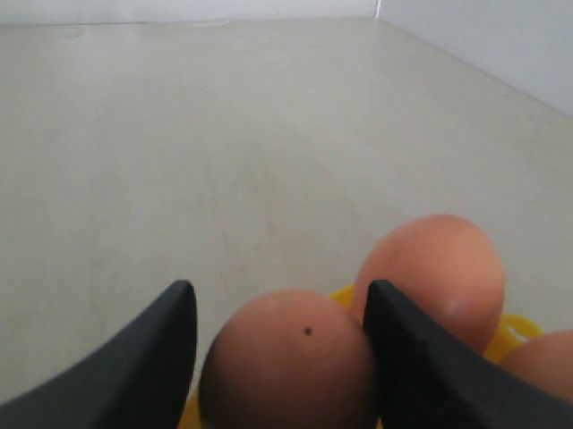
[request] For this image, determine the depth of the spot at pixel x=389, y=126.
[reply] 36.4 centimeters
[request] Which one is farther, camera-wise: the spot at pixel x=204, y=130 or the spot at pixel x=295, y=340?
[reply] the spot at pixel x=204, y=130
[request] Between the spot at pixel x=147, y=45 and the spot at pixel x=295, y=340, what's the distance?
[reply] 47.8 centimeters
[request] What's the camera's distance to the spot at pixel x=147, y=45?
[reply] 50.0 centimeters
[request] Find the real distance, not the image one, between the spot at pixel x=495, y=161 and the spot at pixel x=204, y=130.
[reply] 21.8 centimeters
